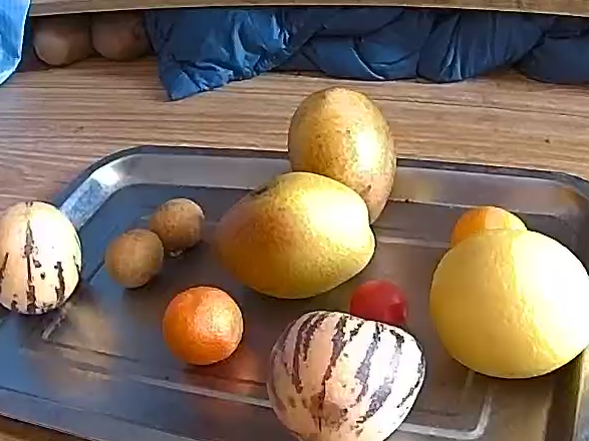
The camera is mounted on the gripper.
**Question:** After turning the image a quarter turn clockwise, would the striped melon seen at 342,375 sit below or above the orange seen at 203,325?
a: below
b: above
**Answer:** a

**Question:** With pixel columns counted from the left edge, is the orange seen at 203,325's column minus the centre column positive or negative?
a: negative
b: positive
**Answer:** a

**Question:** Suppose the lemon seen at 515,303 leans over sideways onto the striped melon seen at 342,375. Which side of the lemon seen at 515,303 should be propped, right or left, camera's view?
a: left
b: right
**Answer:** a

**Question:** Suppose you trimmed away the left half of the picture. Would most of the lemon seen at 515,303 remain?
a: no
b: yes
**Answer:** b

